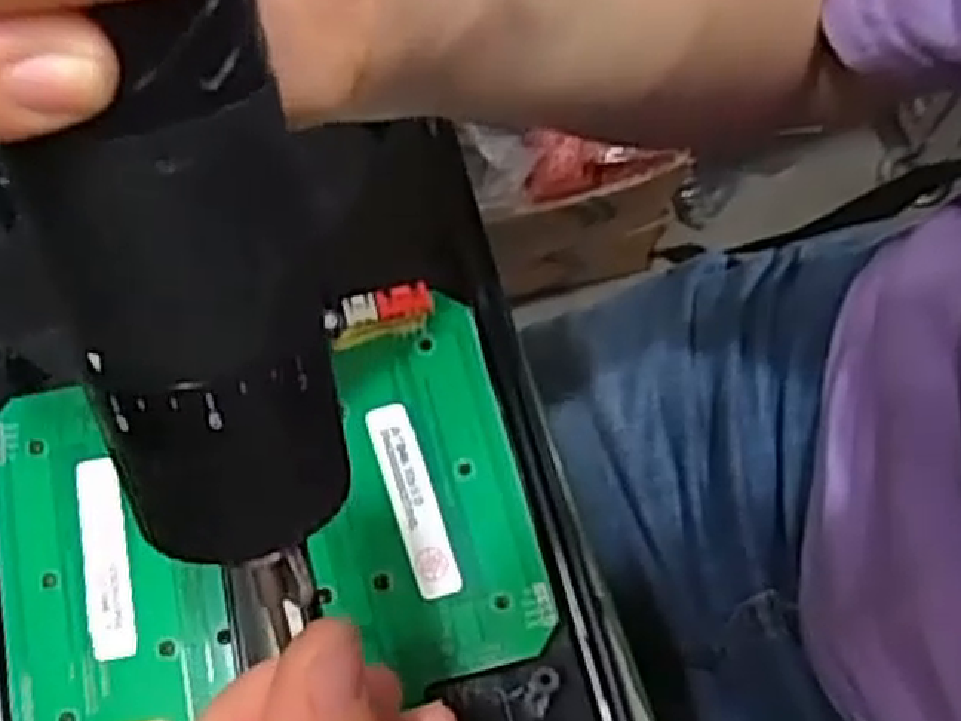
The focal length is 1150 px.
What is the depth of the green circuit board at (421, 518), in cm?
27.7
